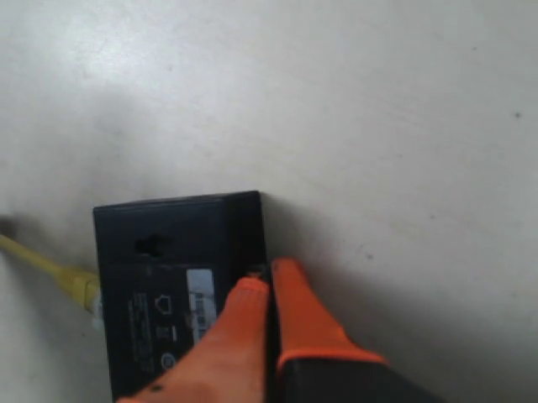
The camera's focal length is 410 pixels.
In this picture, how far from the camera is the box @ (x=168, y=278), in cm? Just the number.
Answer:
11.4
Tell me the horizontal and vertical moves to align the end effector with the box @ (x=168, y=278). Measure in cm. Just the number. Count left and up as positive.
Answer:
(2.9, 0.9)
